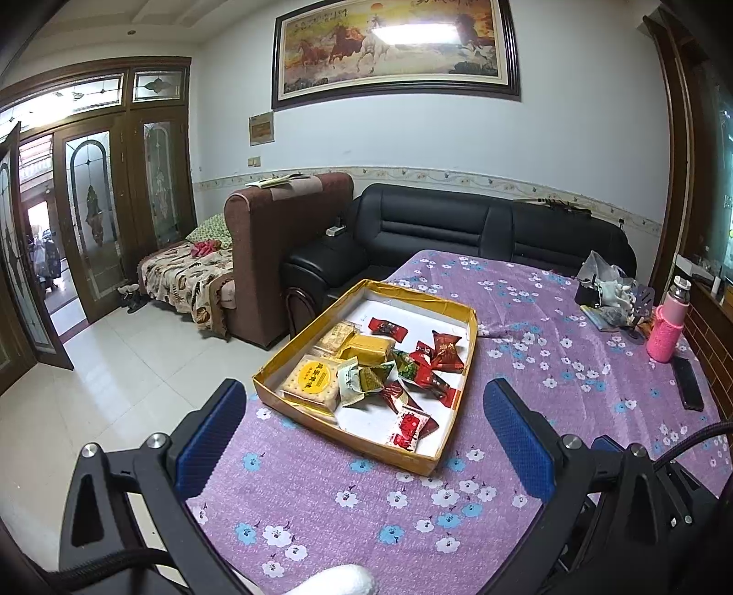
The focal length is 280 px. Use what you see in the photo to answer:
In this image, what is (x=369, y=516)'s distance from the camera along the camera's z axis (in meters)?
0.207

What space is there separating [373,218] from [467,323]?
1321 mm

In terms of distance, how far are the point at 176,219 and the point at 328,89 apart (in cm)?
208.9

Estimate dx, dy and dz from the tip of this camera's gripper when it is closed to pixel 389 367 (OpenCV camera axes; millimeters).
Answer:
(33, 49, 219)

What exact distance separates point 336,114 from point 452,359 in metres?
1.986

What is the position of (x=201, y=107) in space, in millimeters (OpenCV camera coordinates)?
(-1739, -2088, 2108)

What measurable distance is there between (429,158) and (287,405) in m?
1.769

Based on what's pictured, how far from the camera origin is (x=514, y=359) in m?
0.411

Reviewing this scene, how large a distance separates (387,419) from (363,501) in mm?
108

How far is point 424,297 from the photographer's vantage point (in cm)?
50.6

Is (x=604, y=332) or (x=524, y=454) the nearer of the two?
(x=524, y=454)

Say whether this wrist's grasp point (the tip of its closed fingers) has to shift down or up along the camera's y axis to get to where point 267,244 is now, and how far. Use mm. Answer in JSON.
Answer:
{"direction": "up", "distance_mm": 319}

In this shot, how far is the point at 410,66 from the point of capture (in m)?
1.338

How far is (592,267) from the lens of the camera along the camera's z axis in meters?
0.941

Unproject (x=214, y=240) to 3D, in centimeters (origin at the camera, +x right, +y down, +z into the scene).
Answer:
(-123.3, -51.0, 206.1)

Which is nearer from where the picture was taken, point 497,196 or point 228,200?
point 228,200

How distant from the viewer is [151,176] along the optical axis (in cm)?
204.5

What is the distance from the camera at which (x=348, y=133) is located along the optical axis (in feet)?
5.758

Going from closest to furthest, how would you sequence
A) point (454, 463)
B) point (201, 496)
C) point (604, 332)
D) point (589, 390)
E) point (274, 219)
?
point (201, 496) → point (454, 463) → point (589, 390) → point (604, 332) → point (274, 219)

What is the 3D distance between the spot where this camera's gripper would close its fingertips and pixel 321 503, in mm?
186

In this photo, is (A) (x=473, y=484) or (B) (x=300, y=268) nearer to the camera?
(A) (x=473, y=484)

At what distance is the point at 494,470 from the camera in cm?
24.3

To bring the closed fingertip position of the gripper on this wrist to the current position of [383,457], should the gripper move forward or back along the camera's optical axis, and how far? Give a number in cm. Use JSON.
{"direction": "forward", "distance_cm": 12.6}

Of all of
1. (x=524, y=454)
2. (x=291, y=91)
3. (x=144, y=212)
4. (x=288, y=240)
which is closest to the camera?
(x=524, y=454)

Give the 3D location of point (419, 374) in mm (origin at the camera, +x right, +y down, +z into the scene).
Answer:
(72, 93, 348)

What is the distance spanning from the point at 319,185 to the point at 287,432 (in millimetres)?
1517

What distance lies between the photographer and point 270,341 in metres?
1.566
